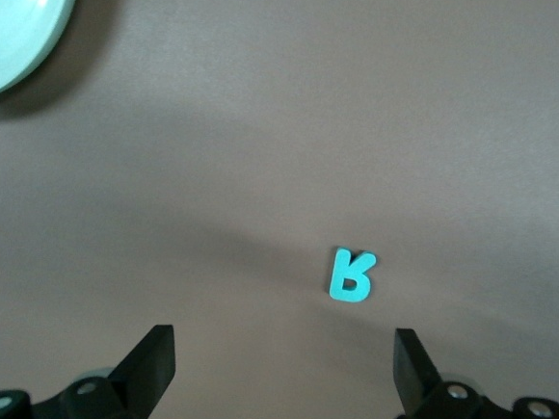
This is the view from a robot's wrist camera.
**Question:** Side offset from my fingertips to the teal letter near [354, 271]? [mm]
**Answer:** 39 mm right

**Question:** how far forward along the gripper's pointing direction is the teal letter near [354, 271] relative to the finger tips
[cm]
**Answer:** about 7.7 cm

